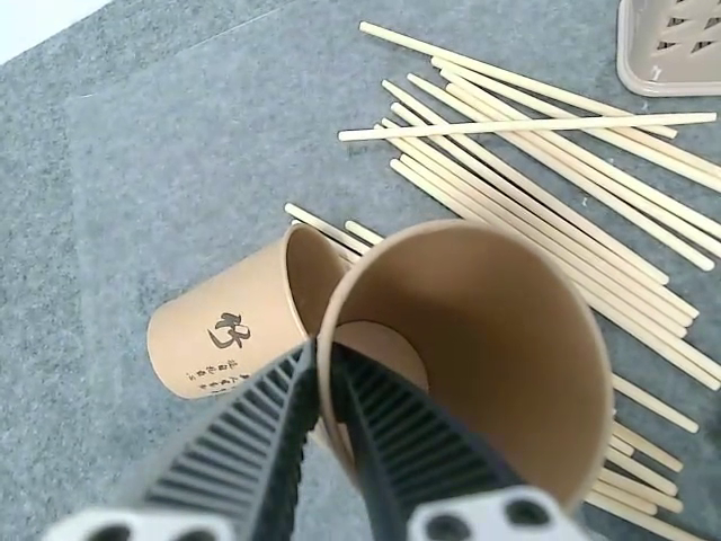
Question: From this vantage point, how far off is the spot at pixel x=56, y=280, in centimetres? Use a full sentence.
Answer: The estimated depth of the spot at pixel x=56, y=280 from the camera is 33.7 cm.

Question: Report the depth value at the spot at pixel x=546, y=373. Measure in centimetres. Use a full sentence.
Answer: The spot at pixel x=546, y=373 is at a depth of 15.1 cm.

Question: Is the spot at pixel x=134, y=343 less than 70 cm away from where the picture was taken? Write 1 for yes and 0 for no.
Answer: 1

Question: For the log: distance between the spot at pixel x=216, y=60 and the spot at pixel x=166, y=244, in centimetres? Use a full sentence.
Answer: The straight-line distance between the spot at pixel x=216, y=60 and the spot at pixel x=166, y=244 is 13.5 cm.

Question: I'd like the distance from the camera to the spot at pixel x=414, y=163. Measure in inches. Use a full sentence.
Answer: From the viewpoint of this photo, the spot at pixel x=414, y=163 is 11.6 in away.

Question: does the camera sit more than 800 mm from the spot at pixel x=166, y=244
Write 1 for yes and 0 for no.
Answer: 0

